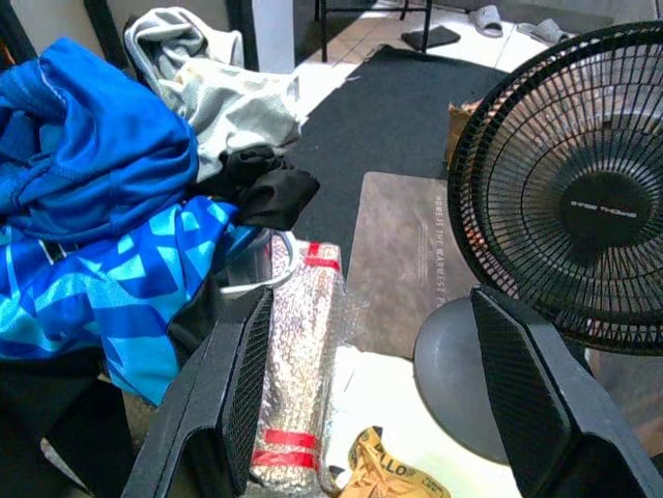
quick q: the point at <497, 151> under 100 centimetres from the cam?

yes

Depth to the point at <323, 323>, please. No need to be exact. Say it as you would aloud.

sixty-six centimetres

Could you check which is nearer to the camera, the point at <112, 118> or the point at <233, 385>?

the point at <233, 385>

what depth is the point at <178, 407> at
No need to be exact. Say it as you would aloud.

seven centimetres

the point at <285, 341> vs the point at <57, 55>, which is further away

the point at <285, 341>

